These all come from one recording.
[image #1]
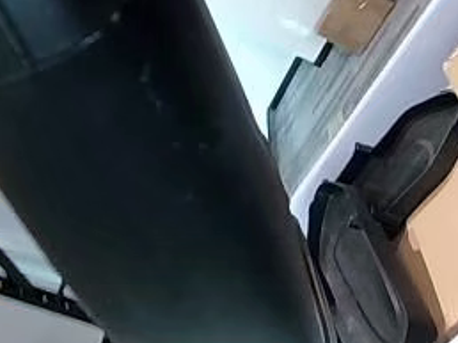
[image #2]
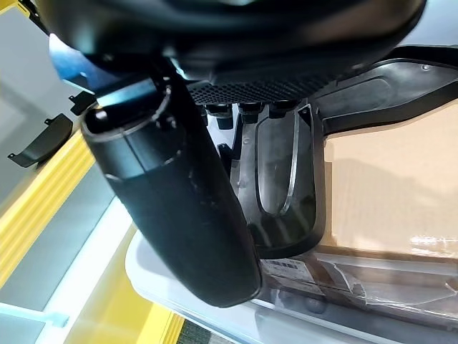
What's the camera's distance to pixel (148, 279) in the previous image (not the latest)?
Estimated at 3 inches.
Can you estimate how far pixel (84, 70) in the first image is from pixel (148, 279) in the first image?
Best guess: 1 inch.
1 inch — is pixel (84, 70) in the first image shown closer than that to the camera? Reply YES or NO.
NO
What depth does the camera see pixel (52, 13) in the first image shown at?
It's about 2 inches away.
